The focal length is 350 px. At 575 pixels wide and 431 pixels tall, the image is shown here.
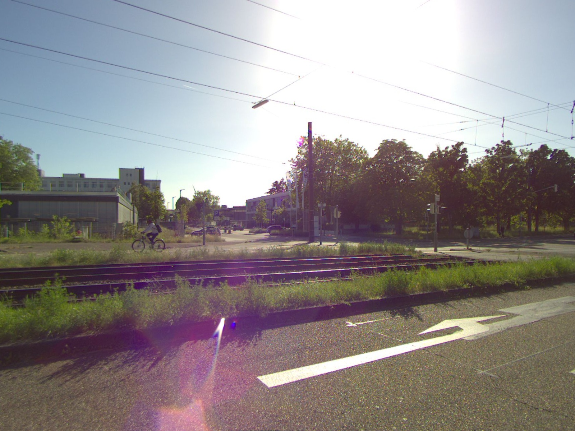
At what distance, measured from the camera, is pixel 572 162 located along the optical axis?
66764 mm

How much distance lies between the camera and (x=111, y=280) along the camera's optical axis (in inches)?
317

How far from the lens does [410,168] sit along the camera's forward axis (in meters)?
46.2

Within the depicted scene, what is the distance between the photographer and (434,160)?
147 feet

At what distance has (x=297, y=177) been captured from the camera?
6592 cm

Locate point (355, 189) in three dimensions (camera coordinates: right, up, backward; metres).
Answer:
(9.38, 3.44, -49.50)

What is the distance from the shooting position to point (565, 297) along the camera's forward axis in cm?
758

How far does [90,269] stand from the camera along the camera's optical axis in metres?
9.89

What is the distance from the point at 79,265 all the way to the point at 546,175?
6703 cm

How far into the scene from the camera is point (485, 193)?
2183 inches

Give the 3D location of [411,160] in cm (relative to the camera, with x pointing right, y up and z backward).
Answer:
(1606, 693, -4687)

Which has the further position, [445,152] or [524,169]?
[524,169]

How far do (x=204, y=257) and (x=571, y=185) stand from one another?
74.1 meters

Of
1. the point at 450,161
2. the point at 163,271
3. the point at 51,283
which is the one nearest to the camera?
the point at 51,283

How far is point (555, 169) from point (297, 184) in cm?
4031

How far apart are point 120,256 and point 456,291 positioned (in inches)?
395

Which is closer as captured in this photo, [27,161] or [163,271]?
[163,271]

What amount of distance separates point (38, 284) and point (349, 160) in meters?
57.8

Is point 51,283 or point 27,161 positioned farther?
point 27,161

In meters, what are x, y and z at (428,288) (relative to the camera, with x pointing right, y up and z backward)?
(2.81, -1.40, -7.19)

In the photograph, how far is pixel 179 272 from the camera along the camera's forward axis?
9.84 metres

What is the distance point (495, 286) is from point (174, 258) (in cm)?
955

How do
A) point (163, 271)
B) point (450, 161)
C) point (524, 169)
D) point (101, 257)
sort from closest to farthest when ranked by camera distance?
point (163, 271), point (101, 257), point (450, 161), point (524, 169)
